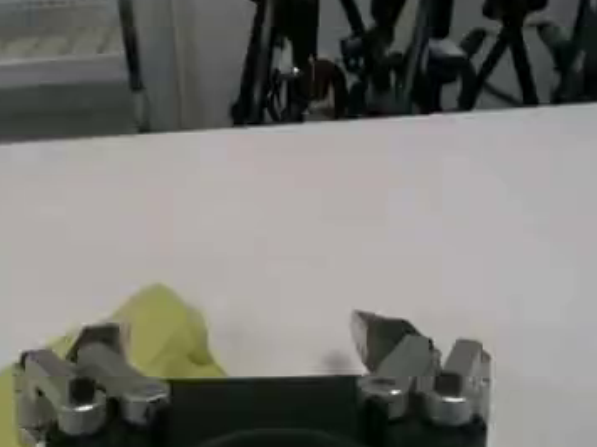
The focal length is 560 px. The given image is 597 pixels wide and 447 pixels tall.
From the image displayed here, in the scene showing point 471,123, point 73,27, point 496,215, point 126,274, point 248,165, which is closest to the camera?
point 126,274

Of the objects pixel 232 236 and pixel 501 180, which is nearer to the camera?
pixel 232 236

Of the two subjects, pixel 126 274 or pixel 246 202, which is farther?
pixel 246 202

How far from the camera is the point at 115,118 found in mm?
1209

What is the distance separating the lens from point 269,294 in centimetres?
27.9

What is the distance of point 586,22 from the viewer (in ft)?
3.137

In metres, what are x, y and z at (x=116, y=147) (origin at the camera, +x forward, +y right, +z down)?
(0.418, -0.141, -0.059)

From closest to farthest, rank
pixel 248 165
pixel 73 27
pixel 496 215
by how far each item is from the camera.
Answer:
pixel 496 215, pixel 248 165, pixel 73 27

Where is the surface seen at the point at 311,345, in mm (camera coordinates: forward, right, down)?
(252, 5, 54)

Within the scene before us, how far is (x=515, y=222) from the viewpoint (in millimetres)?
333

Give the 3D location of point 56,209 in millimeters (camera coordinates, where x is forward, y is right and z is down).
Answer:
(343, -156, -9)

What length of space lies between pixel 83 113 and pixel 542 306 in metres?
1.136

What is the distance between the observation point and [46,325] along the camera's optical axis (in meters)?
0.258

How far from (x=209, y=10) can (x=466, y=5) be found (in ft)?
1.828

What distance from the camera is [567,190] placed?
0.363m

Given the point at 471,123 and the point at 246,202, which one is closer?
the point at 246,202

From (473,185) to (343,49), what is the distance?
0.665m

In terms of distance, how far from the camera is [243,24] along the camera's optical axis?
4.225 feet

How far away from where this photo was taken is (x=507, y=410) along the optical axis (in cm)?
22.6

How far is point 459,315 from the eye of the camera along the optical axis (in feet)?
0.883

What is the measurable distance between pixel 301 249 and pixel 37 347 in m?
0.144

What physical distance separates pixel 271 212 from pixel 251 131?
0.118 m

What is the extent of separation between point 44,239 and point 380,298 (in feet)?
0.643
